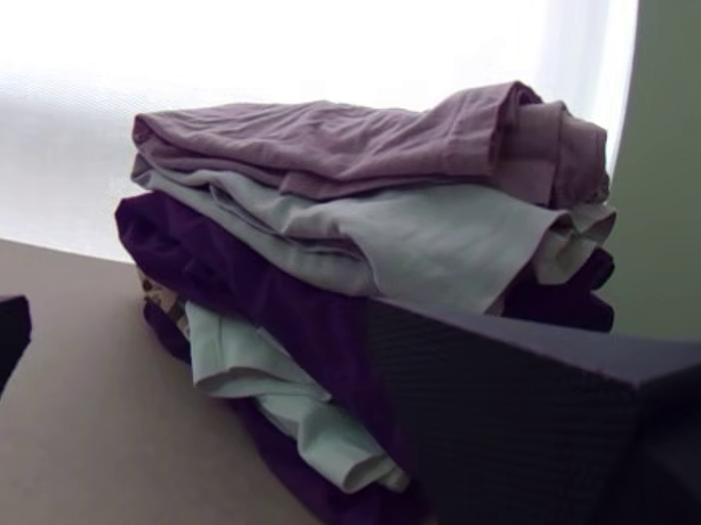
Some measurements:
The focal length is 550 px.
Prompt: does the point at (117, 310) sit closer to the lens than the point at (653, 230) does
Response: Yes

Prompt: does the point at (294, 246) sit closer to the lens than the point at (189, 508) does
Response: No

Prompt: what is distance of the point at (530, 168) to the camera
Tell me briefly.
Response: The point at (530, 168) sits about 274 millimeters away.

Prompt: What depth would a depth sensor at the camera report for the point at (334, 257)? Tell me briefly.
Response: It's 286 millimeters away.

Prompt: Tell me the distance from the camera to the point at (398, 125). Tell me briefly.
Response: Somewhere near 305 millimeters.

